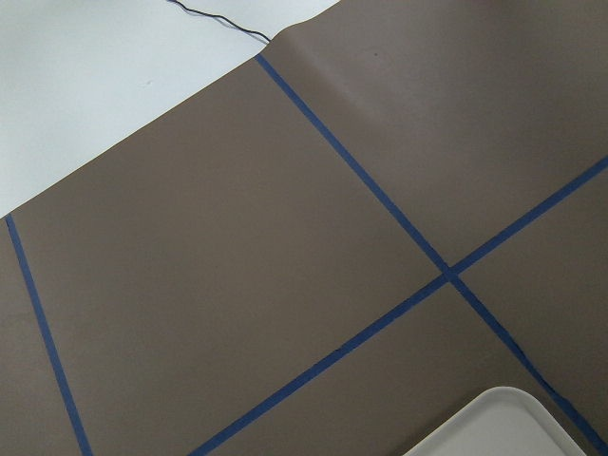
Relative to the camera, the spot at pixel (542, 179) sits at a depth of 18.3 in.
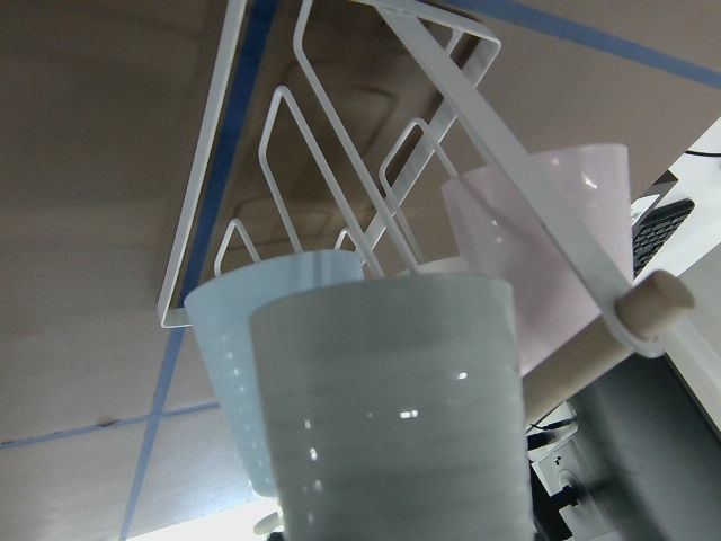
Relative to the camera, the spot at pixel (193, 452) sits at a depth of 22.2 in.
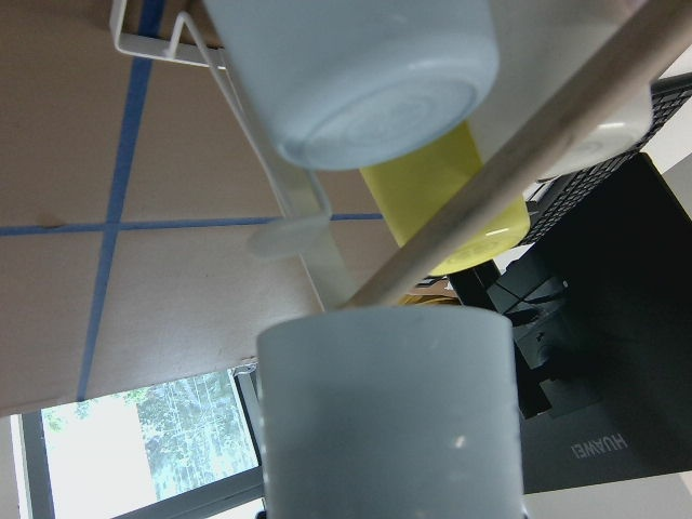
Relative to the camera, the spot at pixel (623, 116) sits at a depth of 6.2 in.
